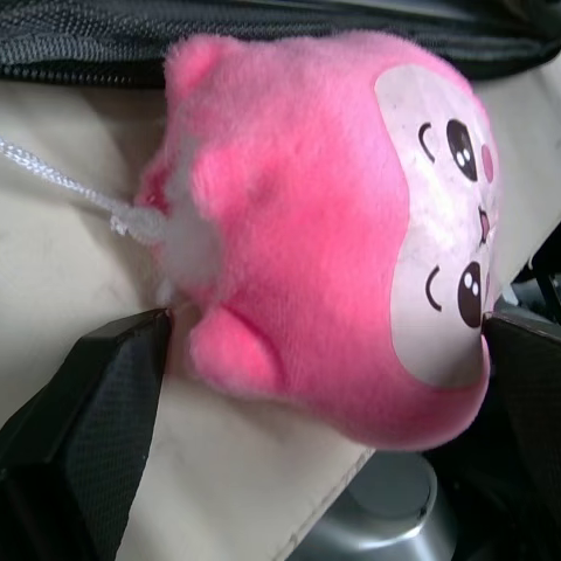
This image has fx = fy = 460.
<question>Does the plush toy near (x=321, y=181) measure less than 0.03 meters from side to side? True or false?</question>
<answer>false</answer>
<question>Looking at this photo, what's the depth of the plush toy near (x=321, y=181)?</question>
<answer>8.1 centimeters</answer>
